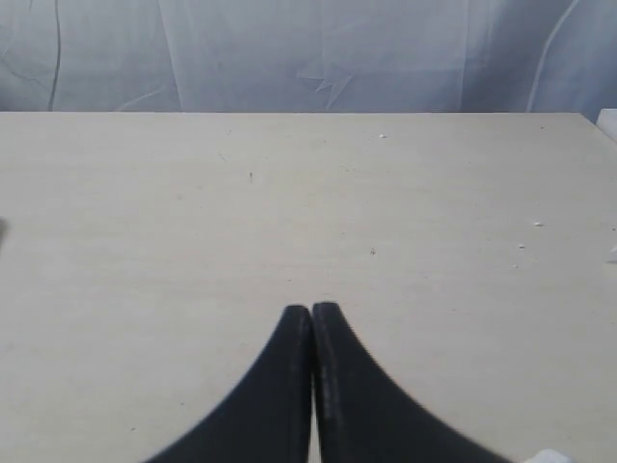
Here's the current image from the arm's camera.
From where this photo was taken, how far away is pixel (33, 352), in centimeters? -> About 32.9 centimeters.
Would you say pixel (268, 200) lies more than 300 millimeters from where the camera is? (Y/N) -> Y.
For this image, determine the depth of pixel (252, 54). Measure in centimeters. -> About 77.6 centimeters.
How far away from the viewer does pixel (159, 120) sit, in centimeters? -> About 65.3 centimeters.
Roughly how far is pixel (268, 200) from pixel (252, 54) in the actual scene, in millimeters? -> About 381 millimeters.
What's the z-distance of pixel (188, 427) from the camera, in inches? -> About 11.1 inches.
